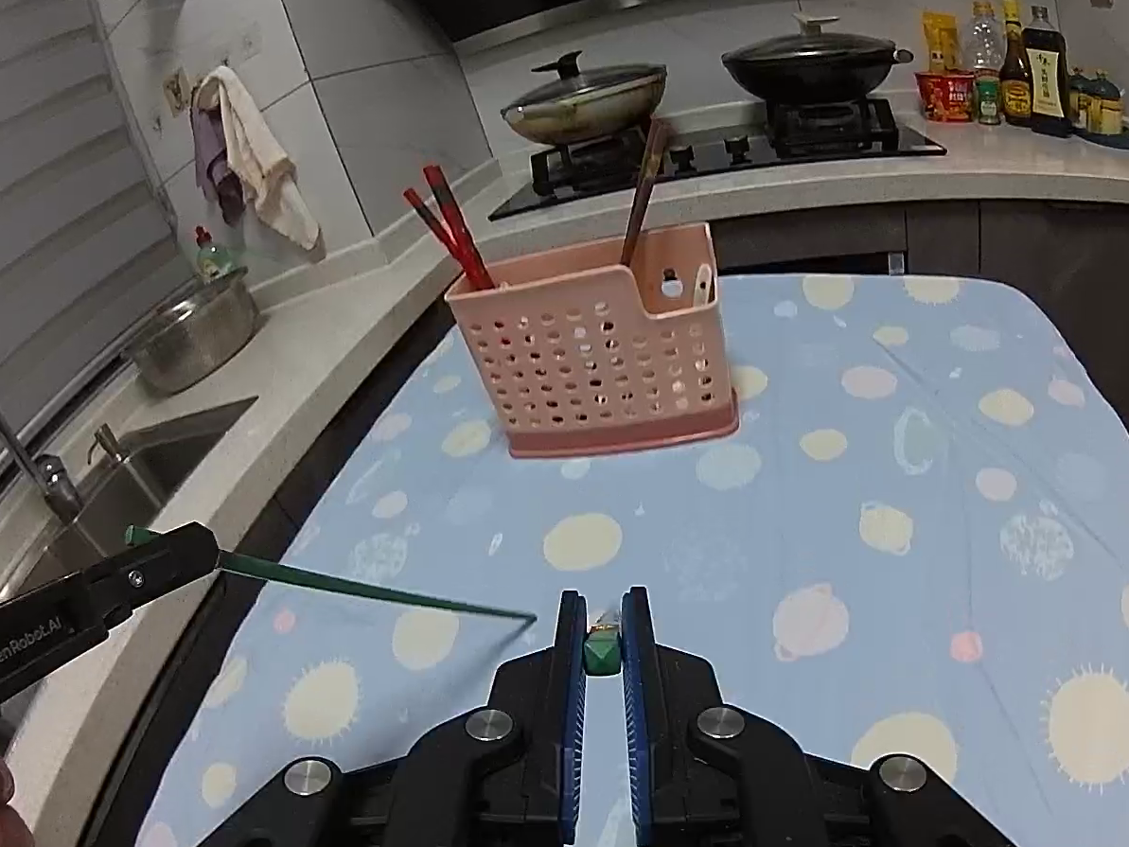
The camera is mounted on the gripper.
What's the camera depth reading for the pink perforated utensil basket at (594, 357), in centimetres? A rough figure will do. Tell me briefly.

Maybe 40 centimetres.

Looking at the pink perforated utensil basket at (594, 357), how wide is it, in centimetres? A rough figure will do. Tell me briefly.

Looks like 18 centimetres.

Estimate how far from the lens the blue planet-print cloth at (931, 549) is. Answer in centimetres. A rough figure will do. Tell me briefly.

30 centimetres, roughly.

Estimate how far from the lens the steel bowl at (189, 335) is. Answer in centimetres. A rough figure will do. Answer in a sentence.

That's 73 centimetres.

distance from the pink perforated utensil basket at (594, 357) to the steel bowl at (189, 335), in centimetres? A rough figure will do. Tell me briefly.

Estimated: 73 centimetres.

